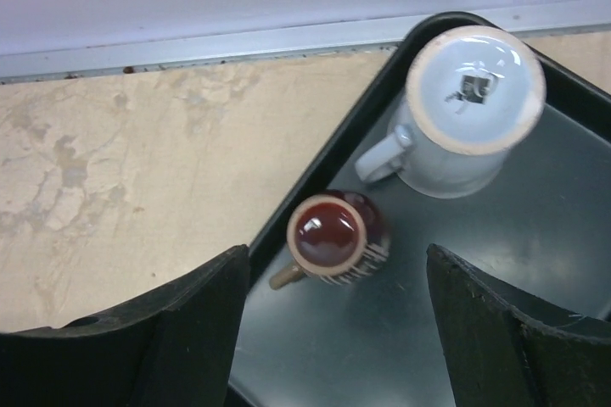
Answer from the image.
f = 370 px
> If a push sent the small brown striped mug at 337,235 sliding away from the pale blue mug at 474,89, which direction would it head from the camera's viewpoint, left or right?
left
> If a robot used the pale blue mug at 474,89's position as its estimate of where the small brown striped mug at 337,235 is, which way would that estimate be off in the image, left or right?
right
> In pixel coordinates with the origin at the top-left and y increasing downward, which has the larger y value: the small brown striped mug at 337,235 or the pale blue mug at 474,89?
the small brown striped mug
